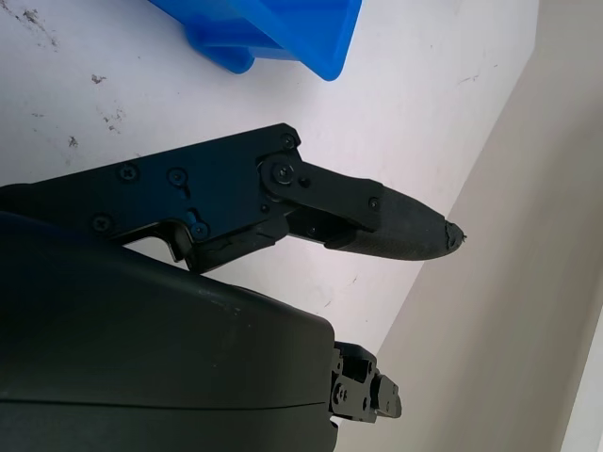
Q1. What distance is pixel column 553, row 259 from the camera at? Reply in plain English.
A1. The camera sees pixel column 553, row 259 at a depth of 54.2 cm.

Q2. From the camera, how far is pixel column 402, row 108? Reply in plain English.
A2. The distance from the camera to pixel column 402, row 108 comes out to 38.7 cm.

Q3. I'd like the distance from the camera to pixel column 152, row 130. Reply in plain English.
A3. Pixel column 152, row 130 lies at roughly 18.9 cm from the camera.

Q4. Determine the distance from pixel column 464, row 35 to pixel column 553, row 259. Reply in plain English.
A4. Pixel column 464, row 35 and pixel column 553, row 259 are 34.3 cm apart.

